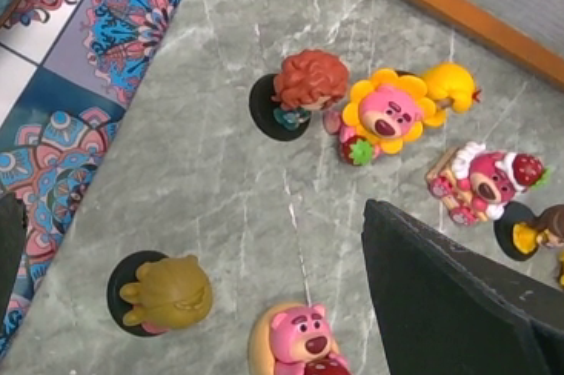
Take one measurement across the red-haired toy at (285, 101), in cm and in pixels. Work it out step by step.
True size ≈ 6.9 cm
Endpoints: (258, 127), (335, 56)
Apparent size = √((335 - 258)² + (127 - 56)²) = 105 px
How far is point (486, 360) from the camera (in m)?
0.081
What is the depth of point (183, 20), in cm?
39.1
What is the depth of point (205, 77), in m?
0.387
